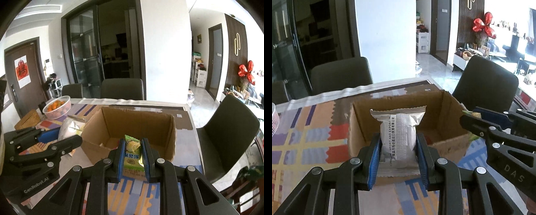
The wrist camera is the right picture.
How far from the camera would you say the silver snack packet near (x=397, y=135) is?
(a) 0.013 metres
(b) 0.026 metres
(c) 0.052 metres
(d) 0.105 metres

d

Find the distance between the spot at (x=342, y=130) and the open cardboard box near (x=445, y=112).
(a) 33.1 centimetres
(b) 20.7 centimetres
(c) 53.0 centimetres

a

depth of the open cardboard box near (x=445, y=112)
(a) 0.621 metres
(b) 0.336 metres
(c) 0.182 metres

b

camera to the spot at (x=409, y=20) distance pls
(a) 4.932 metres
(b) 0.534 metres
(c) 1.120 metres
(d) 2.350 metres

c

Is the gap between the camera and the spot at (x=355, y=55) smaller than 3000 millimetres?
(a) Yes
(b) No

a

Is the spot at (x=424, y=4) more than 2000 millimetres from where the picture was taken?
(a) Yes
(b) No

a

